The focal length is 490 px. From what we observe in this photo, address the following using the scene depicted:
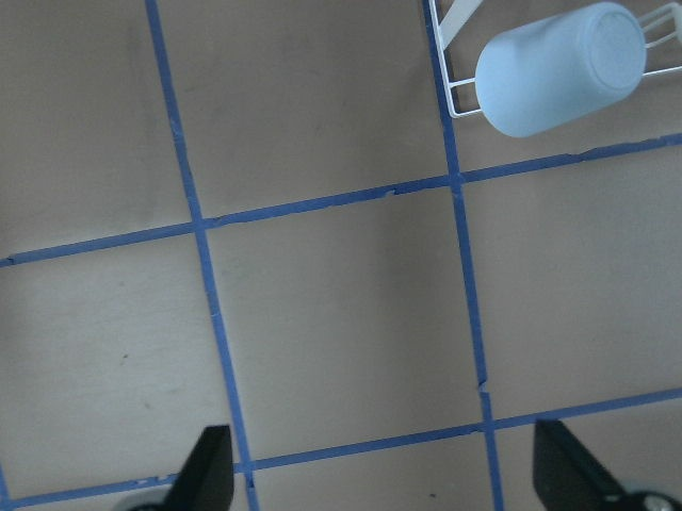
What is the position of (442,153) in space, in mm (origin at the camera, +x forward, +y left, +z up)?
(446, -86, 89)

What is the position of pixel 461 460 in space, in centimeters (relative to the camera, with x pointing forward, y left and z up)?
(48.4, -11.3, -20.5)

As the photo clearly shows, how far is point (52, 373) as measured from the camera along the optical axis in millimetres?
470

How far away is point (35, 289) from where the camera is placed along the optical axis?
460 mm

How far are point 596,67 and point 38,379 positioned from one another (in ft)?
1.737

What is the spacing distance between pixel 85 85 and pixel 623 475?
24.77 inches

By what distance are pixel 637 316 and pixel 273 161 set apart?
37.1 centimetres

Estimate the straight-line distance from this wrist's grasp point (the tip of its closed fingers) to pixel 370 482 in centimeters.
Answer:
36.8

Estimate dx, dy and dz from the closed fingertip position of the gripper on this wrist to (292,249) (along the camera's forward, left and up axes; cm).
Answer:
(29.7, 6.2, 6.2)

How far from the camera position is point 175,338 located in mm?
467

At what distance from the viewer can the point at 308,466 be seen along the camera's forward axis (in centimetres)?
48.4

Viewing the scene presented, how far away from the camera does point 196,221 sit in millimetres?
453

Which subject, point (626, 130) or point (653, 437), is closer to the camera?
point (626, 130)

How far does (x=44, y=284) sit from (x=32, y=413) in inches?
5.08

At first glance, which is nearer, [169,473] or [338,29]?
[338,29]

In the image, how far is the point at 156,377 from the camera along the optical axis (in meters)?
0.472

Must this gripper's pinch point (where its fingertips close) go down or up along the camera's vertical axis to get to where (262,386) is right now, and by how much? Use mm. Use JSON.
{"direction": "down", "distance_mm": 70}

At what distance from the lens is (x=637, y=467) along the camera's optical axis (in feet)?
1.588

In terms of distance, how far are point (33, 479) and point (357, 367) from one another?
0.340 metres

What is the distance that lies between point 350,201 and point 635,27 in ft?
0.816

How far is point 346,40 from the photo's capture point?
17.06 inches

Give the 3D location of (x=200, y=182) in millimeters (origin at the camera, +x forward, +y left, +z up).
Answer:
(448, 133, 64)

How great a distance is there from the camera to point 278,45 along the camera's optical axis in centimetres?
43.4

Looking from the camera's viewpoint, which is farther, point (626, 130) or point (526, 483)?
point (526, 483)

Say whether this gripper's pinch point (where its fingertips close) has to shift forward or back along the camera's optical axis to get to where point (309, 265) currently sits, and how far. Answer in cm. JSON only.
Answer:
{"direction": "forward", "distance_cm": 29.9}
